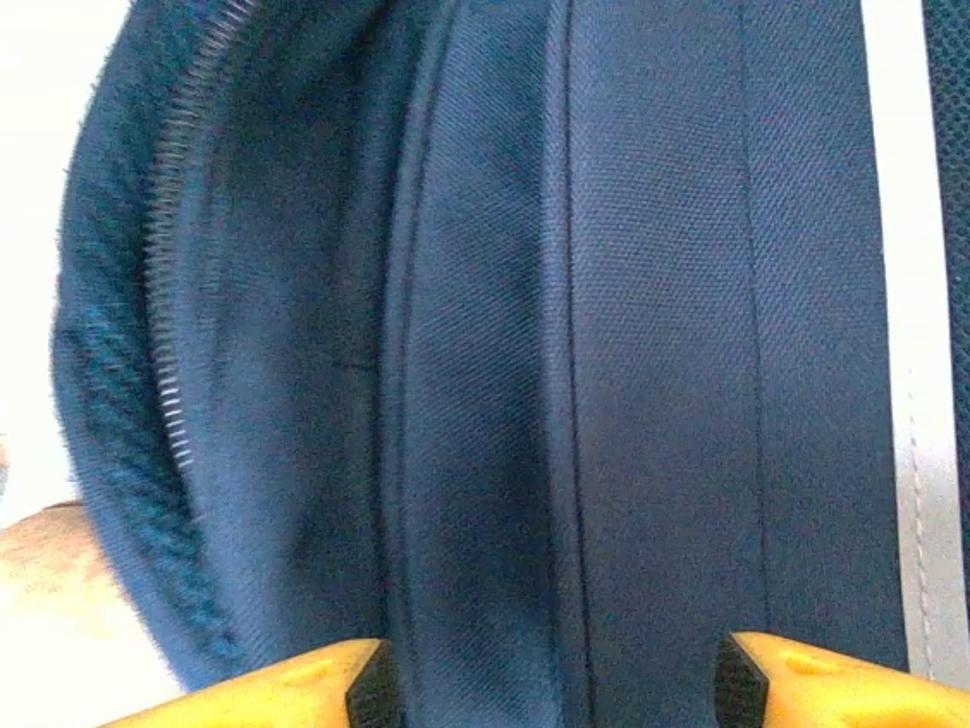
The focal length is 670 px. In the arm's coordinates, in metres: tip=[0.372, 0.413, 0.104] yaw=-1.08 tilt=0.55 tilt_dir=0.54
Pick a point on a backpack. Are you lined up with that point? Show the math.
Backpack: at (492, 339)
Going straight down, the gripper lands at: (558, 648)
Error right in the image: about -0.011 m
Error up in the image: about 0.050 m
Image right, in the arm's axes = (cos(yaw), sin(yaw)) = (cos(-1.08), sin(-1.08)) = (0.471, -0.882)
Image up, in the arm's axes = (-sin(yaw), cos(yaw)) = (0.882, 0.471)
Move = error right * image right + error up * image up = -0.011 * (0.471, -0.882) + 0.050 * (0.882, 0.471) = (0.039, 0.033) m
Goal = tip + move = (0.372, 0.413) + (0.039, 0.033) = (0.411, 0.446) m
Length of the move = sqrt(0.039^2 + 0.033^2) = 0.051 m
Lined up (within 0.02 m)? 0.051 >= 0.02, so no
